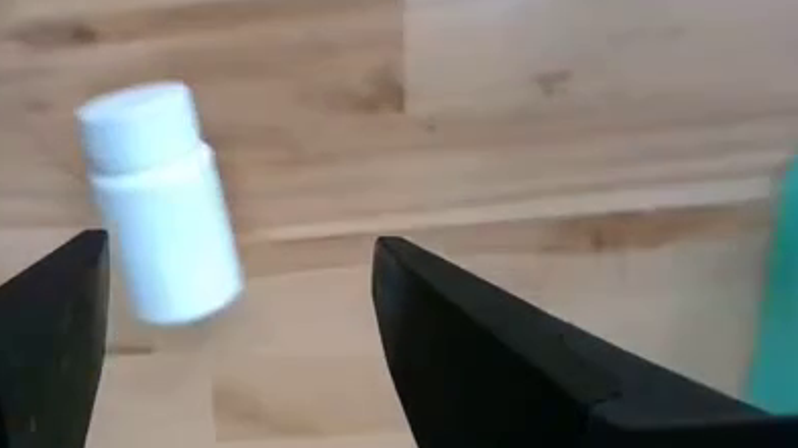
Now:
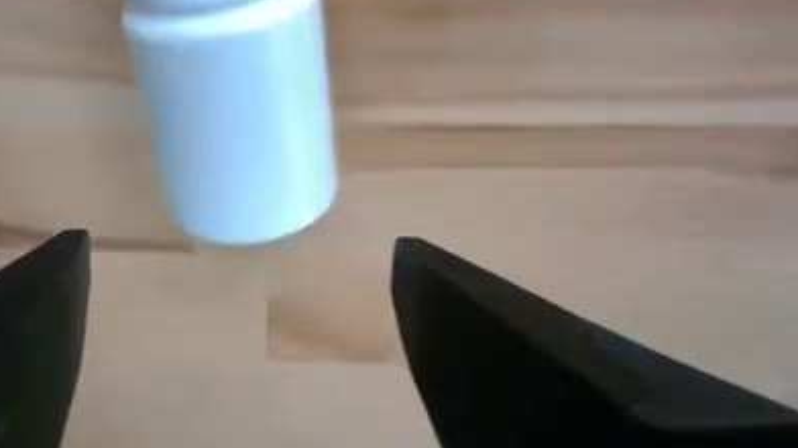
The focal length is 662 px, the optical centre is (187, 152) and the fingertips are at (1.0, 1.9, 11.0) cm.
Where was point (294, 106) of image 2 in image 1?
[201, 226]
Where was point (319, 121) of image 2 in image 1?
[223, 237]
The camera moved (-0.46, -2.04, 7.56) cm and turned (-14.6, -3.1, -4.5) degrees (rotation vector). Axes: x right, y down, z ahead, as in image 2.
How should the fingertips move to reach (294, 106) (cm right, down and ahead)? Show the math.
Same point in image 1: (201, 226)
Lens distortion: small
Corrected for the turn = (201, 226) rotated by (14.6, 3.1, 4.5) degrees = (238, 59)
Shift in x = 238 - 294 = -56 px
Pixels from centre = 238 - 187 = 51 px
Depth = (focal length * move right - pixels from centre * move ahead) / shift = (662 * (-0.46) - 51 * 7.56) / (-56) = (-304.52 - 385.56) / (-56) = -690.08 / (-56) = 12.3 cm
Right of the camera = (x - centre x) * depth / focal length = (294 - 187) * 12.3 / 662 = 2.0 cm
Down from the camera = (y - centre y) * depth / focal length = (106 - 152) * 12.3 / 662 = -0.9 cm
From the fingertips = (right, down, depth) - fingertips = (2.0, -0.9, 12.3) - (1.0, 1.9, 11.0) = (1.0, -2.8, 1.3) cm
Would closing now pinch that exact spot? no
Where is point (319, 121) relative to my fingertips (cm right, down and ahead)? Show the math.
Same point in image 1: (223, 237)
Lens distortion: small
Corrected for the turn = (223, 237) rotated by (14.6, 3.1, 4.5) degrees = (259, 72)
Shift in x = 259 - 319 = -60 px
Pixels from centre = 259 - 187 = 72 px
Depth = (focal length * move right - pixels from centre * move ahead) / shift = (662 * (-0.46) - 72 * 7.56) / (-60) = (-304.52 - 544.32) / (-60) = -848.84 / (-60) = 14.1 cm
Right of the camera = (x - centre x) * depth / focal length = (319 - 187) * 14.1 / 662 = 2.8 cm
Down from the camera = (y - centre y) * depth / focal length = (121 - 152) * 14.1 / 662 = -0.7 cm
From the fingertips = (right, down, depth) - fingertips = (2.8, -0.7, 14.1) - (1.0, 1.9, 11.0) = (1.8, -2.6, 3.1) cm
Would closing now pinch that exact spot? no
